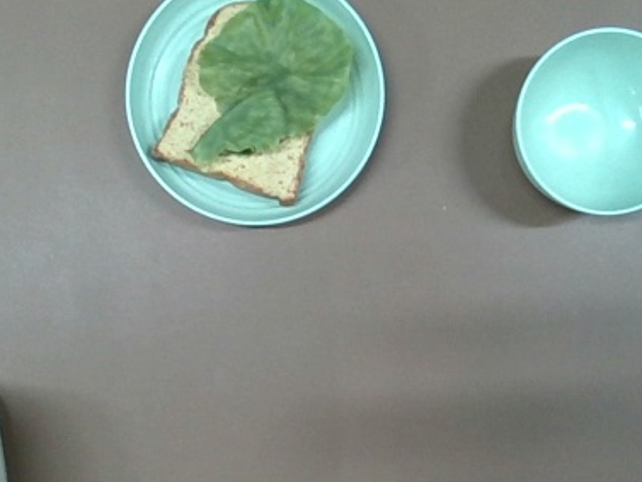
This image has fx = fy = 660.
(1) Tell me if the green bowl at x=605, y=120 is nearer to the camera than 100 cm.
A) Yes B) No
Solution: A)
